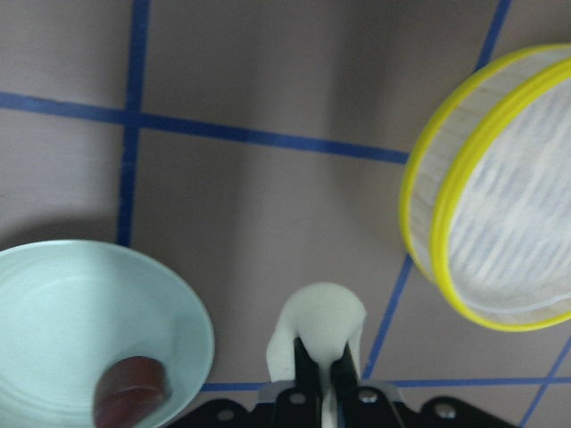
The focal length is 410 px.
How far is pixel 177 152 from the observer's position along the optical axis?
0.945ft

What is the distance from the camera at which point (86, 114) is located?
0.266 meters

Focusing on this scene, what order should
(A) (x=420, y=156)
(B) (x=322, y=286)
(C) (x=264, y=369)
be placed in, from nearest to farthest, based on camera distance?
(B) (x=322, y=286), (A) (x=420, y=156), (C) (x=264, y=369)

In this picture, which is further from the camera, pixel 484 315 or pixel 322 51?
pixel 484 315

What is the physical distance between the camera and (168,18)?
25.2cm

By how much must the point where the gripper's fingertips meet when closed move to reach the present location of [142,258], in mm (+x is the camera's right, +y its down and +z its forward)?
(-114, -27, 127)

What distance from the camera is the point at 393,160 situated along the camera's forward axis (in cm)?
32.5

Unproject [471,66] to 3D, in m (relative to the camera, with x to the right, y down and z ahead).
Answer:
(0.135, -0.109, 0.306)

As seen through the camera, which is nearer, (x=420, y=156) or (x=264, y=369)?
(x=420, y=156)

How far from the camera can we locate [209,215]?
313 millimetres

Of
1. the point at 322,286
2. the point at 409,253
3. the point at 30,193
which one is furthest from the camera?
the point at 409,253

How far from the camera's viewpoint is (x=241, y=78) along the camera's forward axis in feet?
0.906

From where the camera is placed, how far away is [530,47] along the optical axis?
0.306 metres

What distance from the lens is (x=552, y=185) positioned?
304 millimetres

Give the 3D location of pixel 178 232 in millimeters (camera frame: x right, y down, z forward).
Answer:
(-84, 15, 313)

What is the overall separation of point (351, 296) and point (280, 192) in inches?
6.51

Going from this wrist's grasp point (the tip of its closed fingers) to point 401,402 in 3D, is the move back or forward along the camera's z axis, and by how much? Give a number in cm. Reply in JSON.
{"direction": "back", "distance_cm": 4.4}

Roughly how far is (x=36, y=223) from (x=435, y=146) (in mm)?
291

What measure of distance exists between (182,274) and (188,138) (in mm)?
110

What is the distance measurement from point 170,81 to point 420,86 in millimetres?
178

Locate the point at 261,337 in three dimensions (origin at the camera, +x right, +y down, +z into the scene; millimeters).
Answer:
(-25, 113, 373)

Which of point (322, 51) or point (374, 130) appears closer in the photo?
point (322, 51)

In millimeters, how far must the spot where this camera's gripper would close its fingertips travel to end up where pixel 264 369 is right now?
248

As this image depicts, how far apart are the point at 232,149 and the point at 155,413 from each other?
0.240 metres

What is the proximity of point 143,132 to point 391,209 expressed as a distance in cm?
20.2

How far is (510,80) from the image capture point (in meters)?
0.283

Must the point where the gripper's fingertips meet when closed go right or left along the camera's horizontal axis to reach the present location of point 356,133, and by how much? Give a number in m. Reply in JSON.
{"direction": "right", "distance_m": 0.038}
